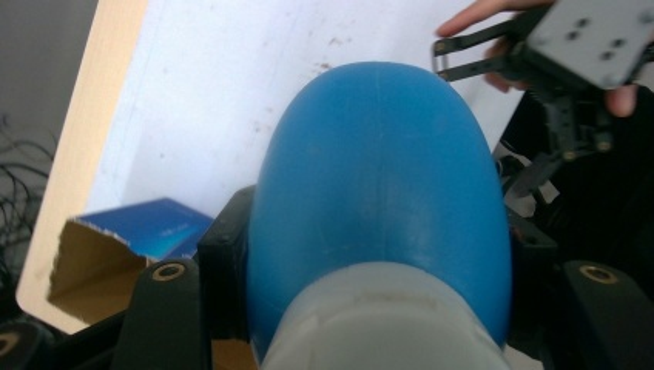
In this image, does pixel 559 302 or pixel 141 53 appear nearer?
pixel 559 302

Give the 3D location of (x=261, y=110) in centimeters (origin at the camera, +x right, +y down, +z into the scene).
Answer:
(-8.7, -10.1, 45.2)

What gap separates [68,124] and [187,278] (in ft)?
1.819

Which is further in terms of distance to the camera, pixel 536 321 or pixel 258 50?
pixel 258 50

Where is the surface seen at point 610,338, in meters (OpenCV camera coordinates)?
(0.045, 0.024, 0.052)

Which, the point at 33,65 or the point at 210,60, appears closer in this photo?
the point at 210,60

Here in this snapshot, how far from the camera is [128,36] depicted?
460 millimetres

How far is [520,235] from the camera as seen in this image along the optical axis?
78mm

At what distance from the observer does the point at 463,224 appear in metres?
0.068

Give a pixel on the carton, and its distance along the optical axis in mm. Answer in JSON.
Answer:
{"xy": [145, 232], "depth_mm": 344}

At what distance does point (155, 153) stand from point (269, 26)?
0.782ft

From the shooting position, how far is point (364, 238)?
0.066 m

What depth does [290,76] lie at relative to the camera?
442 millimetres

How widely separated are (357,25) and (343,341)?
0.441 m

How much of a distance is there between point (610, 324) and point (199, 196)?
48.0cm

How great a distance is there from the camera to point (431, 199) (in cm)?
6.8

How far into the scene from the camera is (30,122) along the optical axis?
1.217 metres

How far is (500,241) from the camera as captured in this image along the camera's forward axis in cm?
7.1

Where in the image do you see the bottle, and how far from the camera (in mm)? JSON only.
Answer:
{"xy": [378, 178], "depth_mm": 69}
